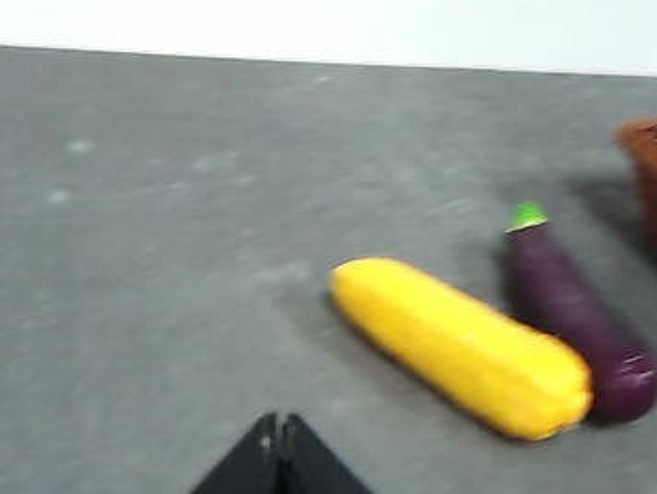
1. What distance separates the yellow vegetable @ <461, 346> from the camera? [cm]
approximately 36.7 cm
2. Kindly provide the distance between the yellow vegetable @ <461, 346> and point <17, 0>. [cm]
approximately 48.0 cm
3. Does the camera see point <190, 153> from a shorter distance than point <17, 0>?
yep
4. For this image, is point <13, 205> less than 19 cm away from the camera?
nope
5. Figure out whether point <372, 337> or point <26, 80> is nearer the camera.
point <372, 337>
